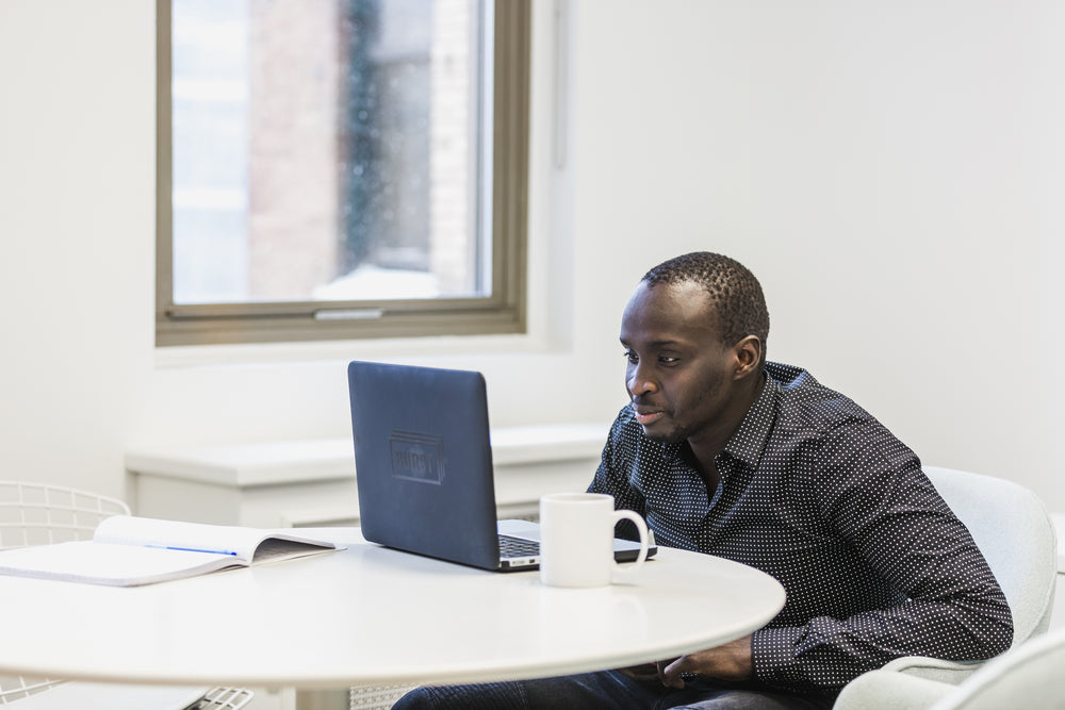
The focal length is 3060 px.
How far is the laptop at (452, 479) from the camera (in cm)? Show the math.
Edge pixels: (442, 368), (444, 561)
Physical size ≈ 21.7 cm
Apparent size = √((444 − 442)² + (561 − 368)²) = 193 px
Distance = focal length × physical size ÷ apparent size = 3060 × 21.7 ÷ 193 = 344.1 cm
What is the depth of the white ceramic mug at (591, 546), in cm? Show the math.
Edge pixels: (540, 540), (650, 540)
Physical size ≈ 12.0 cm
Apparent size = 650 − 540 = 110 px
Distance = focal length × physical size ÷ apparent size = 3060 × 12.0 ÷ 110 = 333.8 cm
